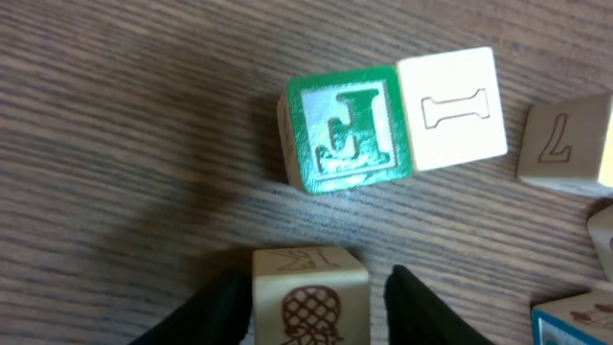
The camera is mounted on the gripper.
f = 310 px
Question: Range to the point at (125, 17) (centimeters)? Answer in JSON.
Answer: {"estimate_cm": 10}

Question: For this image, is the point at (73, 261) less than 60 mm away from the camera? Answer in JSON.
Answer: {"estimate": false}

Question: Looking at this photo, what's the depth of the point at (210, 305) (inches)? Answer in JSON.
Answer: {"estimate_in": 3}

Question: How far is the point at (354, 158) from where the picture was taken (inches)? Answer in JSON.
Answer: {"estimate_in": 3}

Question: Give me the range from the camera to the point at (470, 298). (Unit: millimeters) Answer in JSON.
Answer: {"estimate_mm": 119}

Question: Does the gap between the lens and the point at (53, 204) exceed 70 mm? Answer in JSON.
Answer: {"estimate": true}

